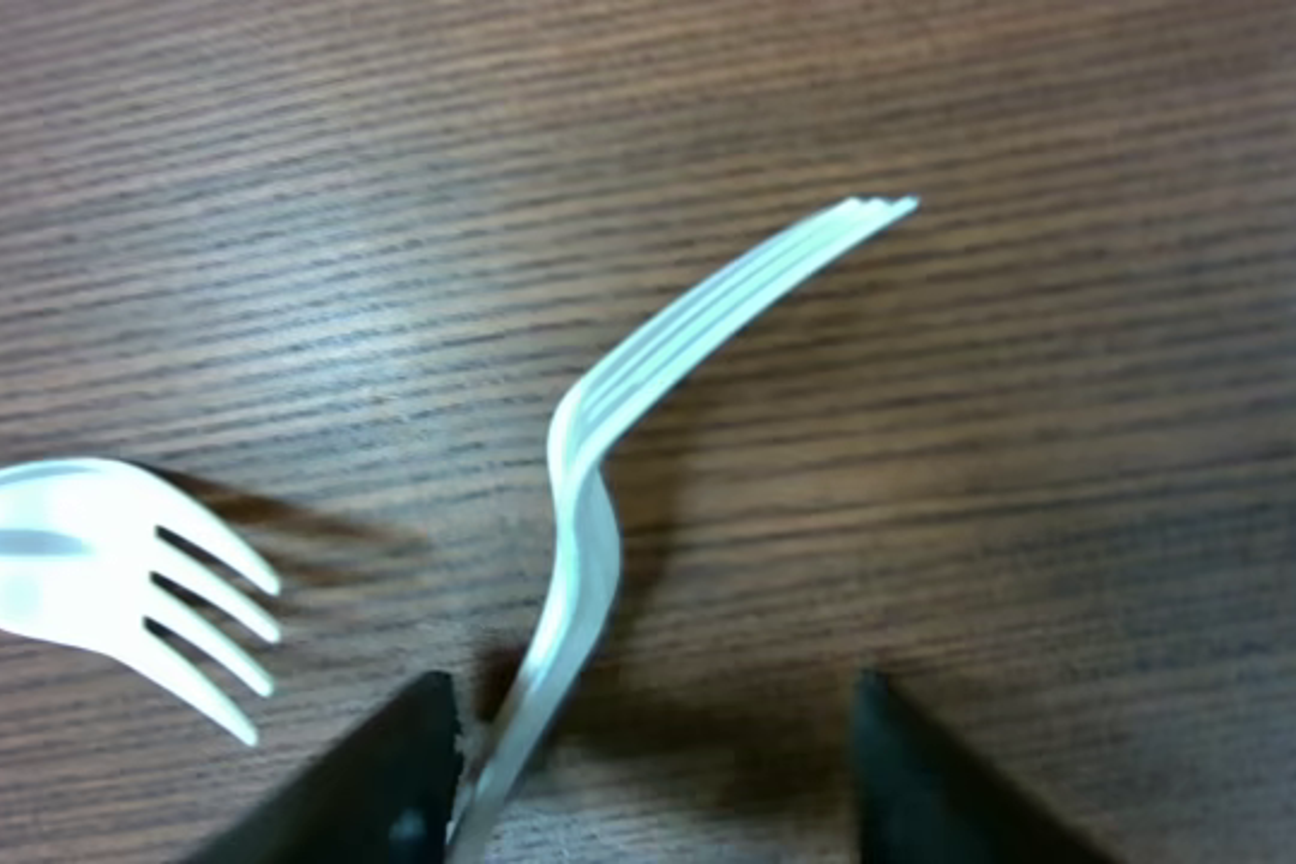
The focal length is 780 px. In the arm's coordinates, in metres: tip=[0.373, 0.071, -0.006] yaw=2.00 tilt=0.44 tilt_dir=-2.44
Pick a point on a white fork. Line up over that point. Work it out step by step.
White fork: at (25, 541)
Going straight down, the gripper lands at: (657, 693)
Offset right in the image: about -0.087 m
Offset up in the image: about 0.018 m
Image right, in the arm's axes = (cos(yaw), sin(yaw)) = (cos(2.00), sin(2.00)) = (-0.416, 0.909)
Image up, in the arm's axes = (-sin(yaw), cos(yaw)) = (-0.909, -0.416)
Move = offset right * image right + offset up * image up = -0.087 * (-0.416, 0.909) + 0.018 * (-0.909, -0.416) = (0.020, -0.087) m
New position = tip + move = (0.373, 0.071) + (0.020, -0.087) = (0.393, -0.016) m
Distance to move = sqrt(0.020^2 + (-0.087)^2) = 0.089 m
Already lined up (within 0.02 m)? 0.089 >= 0.02, so no
